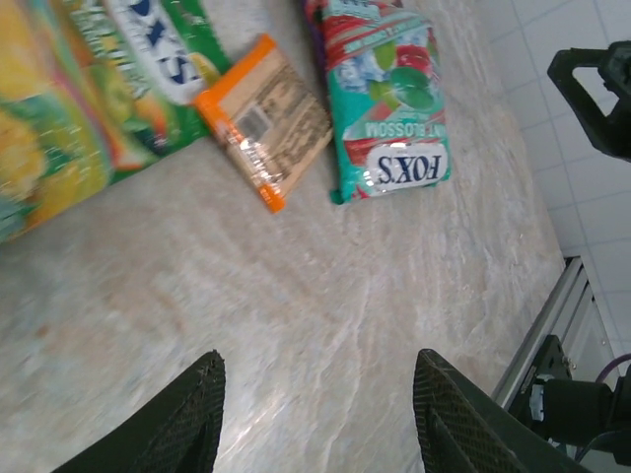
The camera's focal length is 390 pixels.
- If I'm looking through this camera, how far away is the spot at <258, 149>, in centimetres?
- 21.5 centimetres
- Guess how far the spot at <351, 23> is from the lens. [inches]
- 10.1 inches
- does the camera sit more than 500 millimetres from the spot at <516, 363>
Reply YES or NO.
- NO
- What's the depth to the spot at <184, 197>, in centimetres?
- 20.0 centimetres
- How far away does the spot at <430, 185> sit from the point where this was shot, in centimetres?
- 33.9 centimetres
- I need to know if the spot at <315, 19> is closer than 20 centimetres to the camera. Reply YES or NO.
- NO
